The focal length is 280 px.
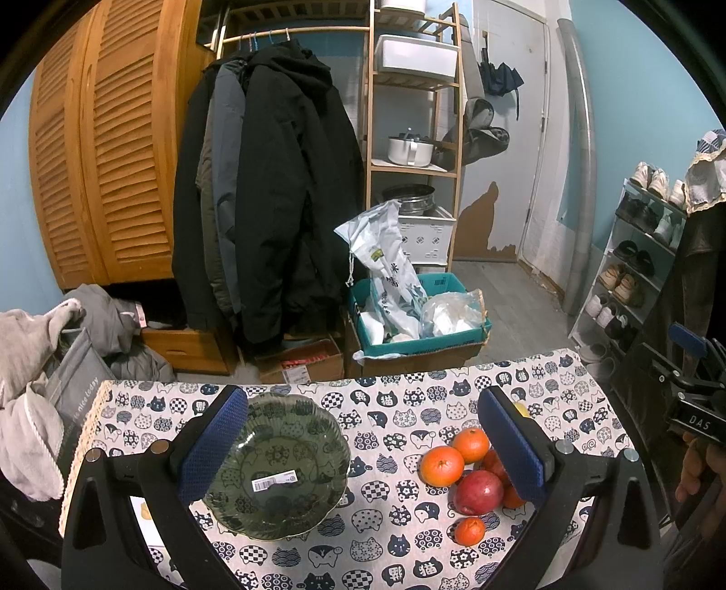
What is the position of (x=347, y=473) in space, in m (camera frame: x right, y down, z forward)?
(-0.020, 0.248, 0.361)

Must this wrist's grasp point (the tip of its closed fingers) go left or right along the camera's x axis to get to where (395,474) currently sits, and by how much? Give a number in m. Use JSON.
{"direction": "right", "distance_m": 0.054}

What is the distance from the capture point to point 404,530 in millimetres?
291

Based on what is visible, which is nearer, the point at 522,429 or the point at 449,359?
the point at 522,429

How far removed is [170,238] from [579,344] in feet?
5.888

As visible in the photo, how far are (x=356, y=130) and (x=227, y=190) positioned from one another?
64.9cm

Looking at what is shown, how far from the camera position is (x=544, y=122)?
1.269m

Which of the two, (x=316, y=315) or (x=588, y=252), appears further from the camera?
(x=588, y=252)

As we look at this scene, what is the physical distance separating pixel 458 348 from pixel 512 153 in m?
1.521

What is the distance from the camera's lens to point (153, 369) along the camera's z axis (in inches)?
30.57

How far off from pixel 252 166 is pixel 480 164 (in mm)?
1503

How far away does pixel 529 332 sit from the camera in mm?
1257

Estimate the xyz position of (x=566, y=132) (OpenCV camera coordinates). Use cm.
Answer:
(132.6, -112.3, 116.4)

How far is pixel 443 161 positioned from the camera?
864 millimetres

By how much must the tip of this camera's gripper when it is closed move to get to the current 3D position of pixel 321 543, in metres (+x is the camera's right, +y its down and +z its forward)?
(-0.055, 0.292, 0.147)

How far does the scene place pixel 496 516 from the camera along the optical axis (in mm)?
300

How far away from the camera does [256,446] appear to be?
0.408 m

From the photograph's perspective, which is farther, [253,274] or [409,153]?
[409,153]

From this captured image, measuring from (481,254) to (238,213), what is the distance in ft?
5.783

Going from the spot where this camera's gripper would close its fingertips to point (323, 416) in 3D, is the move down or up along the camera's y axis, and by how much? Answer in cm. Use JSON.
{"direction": "down", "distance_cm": 13.8}

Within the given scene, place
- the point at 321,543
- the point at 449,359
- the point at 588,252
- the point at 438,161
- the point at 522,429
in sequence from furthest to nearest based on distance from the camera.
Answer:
the point at 588,252
the point at 438,161
the point at 449,359
the point at 321,543
the point at 522,429

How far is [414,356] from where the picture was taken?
2.225 ft

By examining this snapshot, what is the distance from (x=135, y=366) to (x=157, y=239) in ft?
1.448

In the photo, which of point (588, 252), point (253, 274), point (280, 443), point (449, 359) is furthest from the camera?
point (588, 252)

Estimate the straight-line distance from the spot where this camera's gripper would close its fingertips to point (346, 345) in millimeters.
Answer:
718

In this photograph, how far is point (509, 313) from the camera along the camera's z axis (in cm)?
138.9

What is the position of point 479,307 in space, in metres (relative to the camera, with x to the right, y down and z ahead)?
(0.306, 0.002, 0.674)
